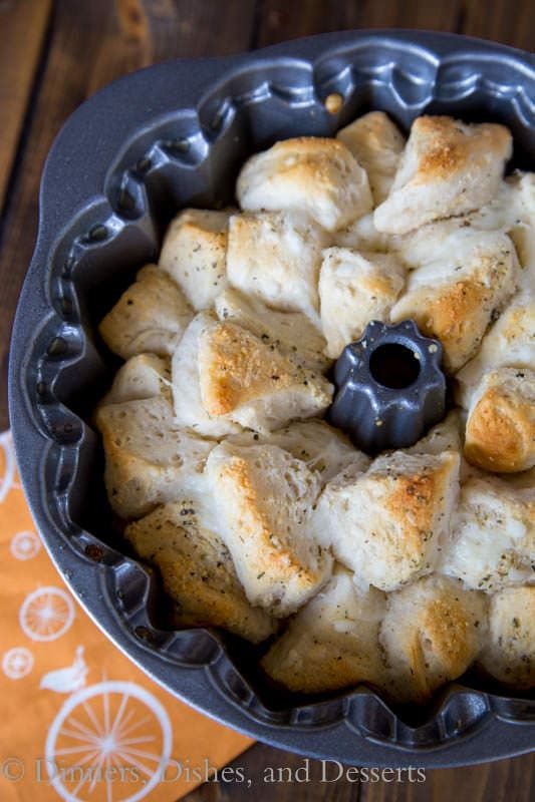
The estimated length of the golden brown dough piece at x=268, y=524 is 5.7 cm.
